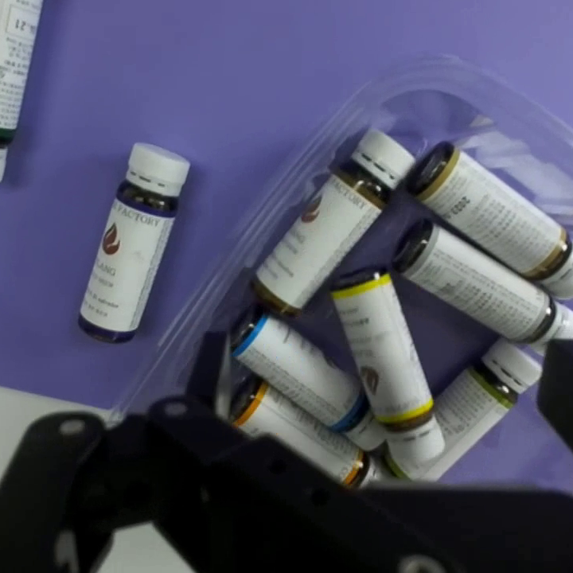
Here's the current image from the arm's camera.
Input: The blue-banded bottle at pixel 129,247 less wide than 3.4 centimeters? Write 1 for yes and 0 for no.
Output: 1
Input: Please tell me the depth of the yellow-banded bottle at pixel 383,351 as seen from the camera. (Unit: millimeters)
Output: 219
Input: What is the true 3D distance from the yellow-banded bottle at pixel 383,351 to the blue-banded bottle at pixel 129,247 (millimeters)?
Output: 104
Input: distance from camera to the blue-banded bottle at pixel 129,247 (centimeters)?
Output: 22.2
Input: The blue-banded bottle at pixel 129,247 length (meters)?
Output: 0.079
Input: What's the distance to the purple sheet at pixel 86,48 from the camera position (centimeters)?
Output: 22.2
